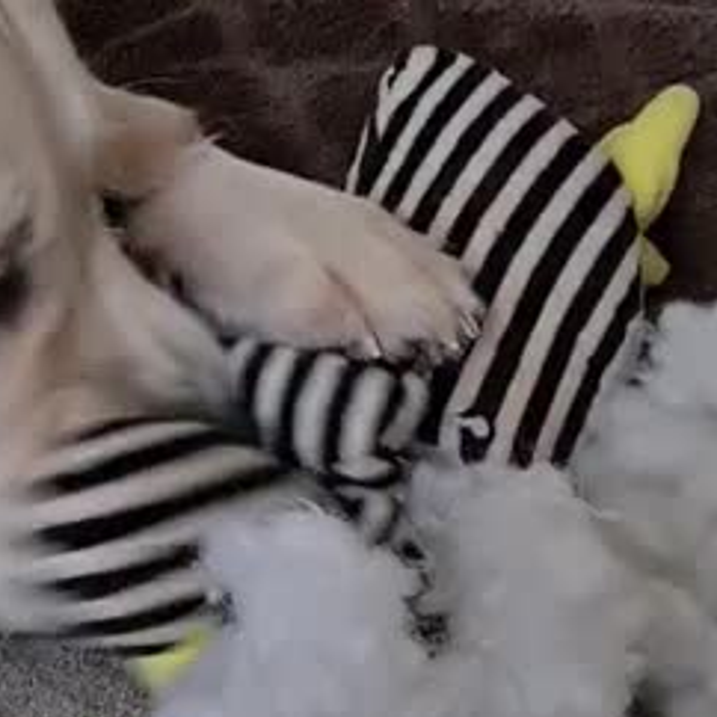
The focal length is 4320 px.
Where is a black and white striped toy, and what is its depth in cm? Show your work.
Pixel: (354, 404)
Opposite edges: (63, 629), (608, 161)
Size in the image = √((608 − 63)² + (629 − 161)²) = 718 px
Physical size ≈ 25.2 cm
Depth = focal length × physical size ÷ size in the image = 4320 × 25.2 ÷ 718 = 151.6 cm
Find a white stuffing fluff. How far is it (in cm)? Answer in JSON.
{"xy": [611, 608], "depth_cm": 140.4}
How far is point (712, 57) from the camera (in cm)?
176.0
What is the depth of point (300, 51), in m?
1.836
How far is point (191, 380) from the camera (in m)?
1.539
